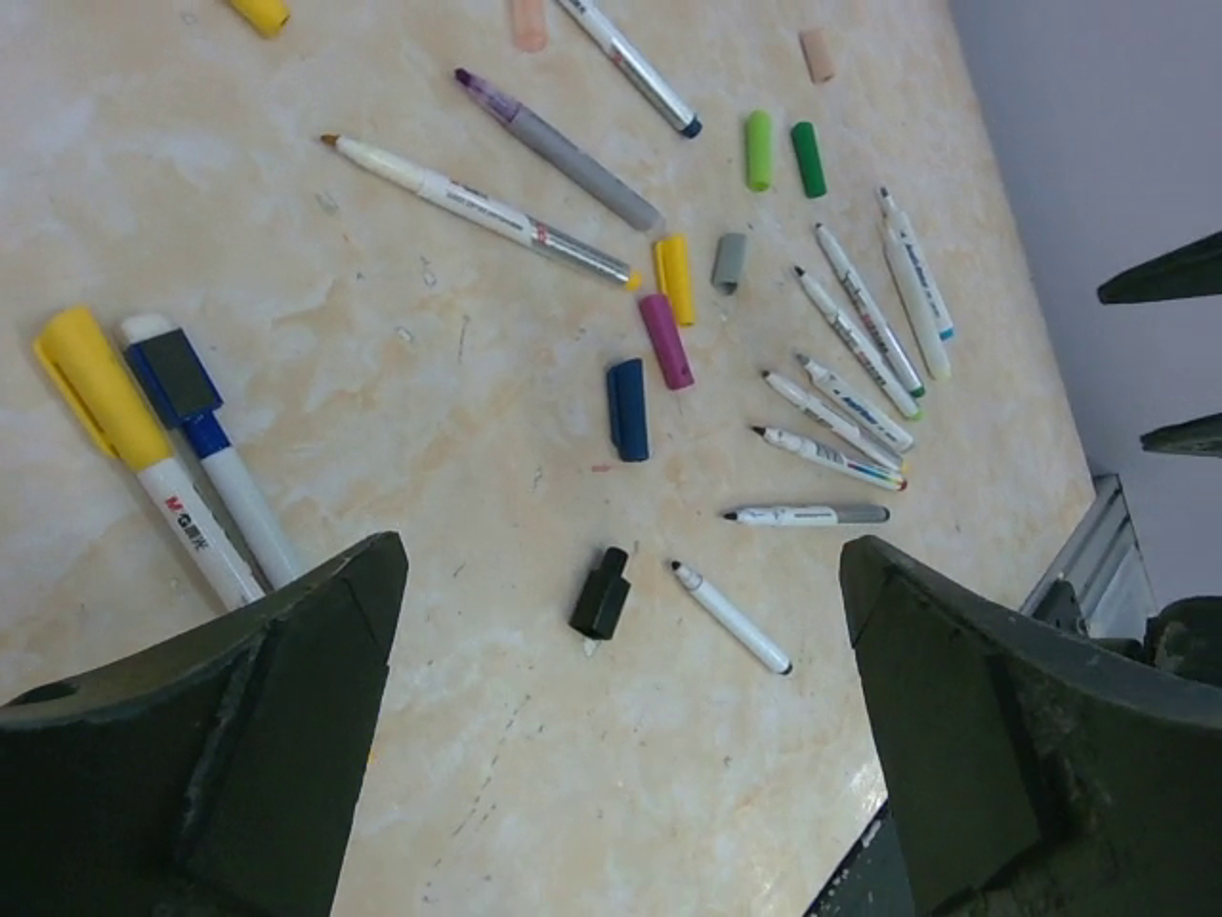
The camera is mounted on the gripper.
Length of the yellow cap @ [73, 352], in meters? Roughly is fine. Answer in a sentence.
Measured end to end, the yellow cap @ [73, 352] is approximately 0.04 m.
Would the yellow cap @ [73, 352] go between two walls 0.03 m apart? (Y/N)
Y.
